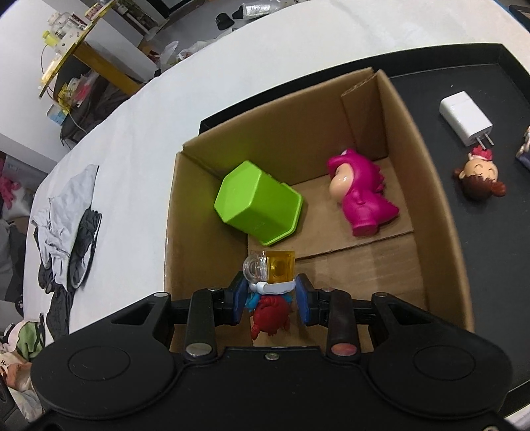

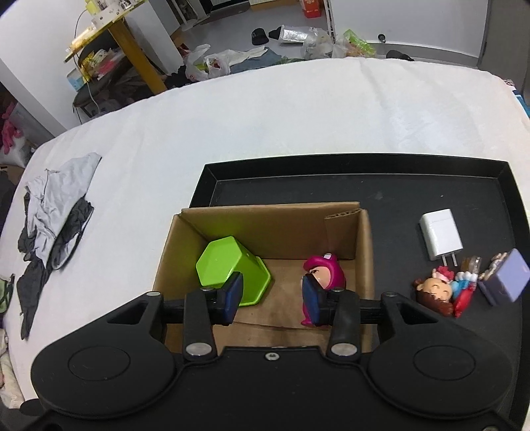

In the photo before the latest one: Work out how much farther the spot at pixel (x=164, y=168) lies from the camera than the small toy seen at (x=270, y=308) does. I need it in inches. That's about 8.3 inches.
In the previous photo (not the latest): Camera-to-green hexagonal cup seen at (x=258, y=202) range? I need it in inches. Roughly 6.6 inches from the viewpoint.
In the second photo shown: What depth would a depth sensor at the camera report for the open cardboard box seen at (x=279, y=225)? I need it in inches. The depth is 7.5 inches.
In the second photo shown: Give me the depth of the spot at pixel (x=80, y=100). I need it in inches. Approximately 39.6 inches.
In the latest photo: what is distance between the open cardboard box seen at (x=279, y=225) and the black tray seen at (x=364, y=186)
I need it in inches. Straight line: 5.5 inches.
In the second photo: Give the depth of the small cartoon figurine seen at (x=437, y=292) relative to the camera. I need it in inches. 7.0 inches.
